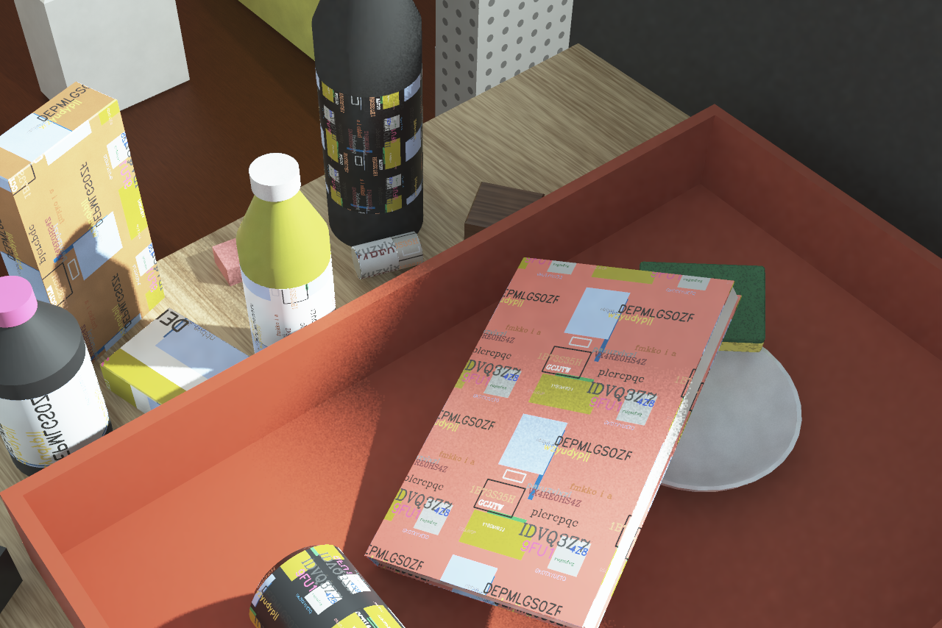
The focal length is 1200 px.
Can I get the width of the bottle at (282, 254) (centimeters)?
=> Best guess: 5.7 centimetres.
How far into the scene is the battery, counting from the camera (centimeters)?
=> The depth is 91.0 centimetres.
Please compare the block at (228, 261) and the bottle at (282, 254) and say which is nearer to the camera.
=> Should be the bottle.
